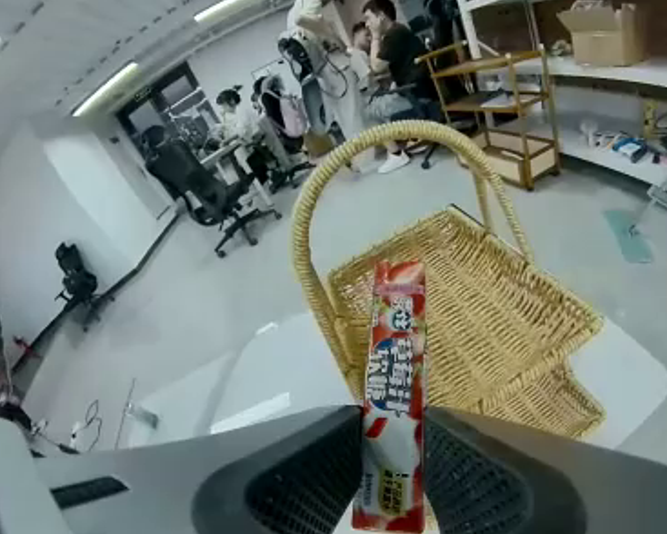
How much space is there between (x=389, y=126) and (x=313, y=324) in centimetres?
48.8

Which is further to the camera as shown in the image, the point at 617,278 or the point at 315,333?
the point at 617,278

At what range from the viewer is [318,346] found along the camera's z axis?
0.521 m

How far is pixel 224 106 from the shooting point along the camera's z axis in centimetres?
266.0

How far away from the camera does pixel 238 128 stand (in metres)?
2.615

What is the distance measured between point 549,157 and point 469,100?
58.1 centimetres

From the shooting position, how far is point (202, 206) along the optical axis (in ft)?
7.002

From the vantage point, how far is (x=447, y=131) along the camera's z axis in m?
0.130

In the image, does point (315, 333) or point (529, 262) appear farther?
point (315, 333)

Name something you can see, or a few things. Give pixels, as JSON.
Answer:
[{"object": "red-and-white printed snack-stick packet", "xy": [395, 382]}, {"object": "hoop handle", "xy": [302, 247]}]

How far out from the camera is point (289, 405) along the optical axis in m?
0.447

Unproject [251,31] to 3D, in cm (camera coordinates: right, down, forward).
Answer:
(-153.5, -387.3, 382.6)

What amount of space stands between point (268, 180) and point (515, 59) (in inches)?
113.05

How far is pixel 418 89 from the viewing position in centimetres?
160.0

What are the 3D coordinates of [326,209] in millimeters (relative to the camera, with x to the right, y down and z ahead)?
(-63, -453, 2177)

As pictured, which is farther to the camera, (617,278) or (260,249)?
(260,249)

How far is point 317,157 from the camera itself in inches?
147.06

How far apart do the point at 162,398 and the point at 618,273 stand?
4.760 feet
